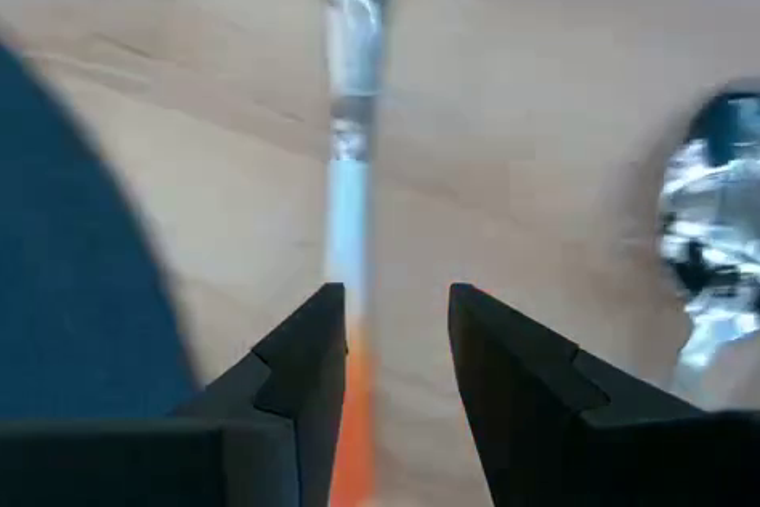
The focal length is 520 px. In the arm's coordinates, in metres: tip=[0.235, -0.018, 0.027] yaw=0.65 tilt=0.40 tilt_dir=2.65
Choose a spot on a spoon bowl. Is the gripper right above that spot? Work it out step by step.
Spoon bowl: pixel (741, 227)
Where the gripper would land: (412, 285)
Gap right in the picture ≈ 0.085 m
Gap up in the picture ≈ 0.017 m
Picture right, in the arm's axes = (cos(yaw), sin(yaw)) = (cos(0.65), sin(0.65)) = (0.796, 0.605)
Picture up, in the arm's axes = (-sin(yaw), cos(yaw)) = (-0.605, 0.796)
Move = gap right × picture right + gap up × picture up = 0.085 × (0.796, 0.605) + 0.017 × (-0.605, 0.796) = (0.057, 0.065) m
Goal = tip + move = (0.235, -0.018) + (0.057, 0.065) = (0.292, 0.047) m
Distance to move = √(0.057² + 0.065²) = 0.086 m
Lined up (within 0.02 m)? 0.086 ≥ 0.02, so no
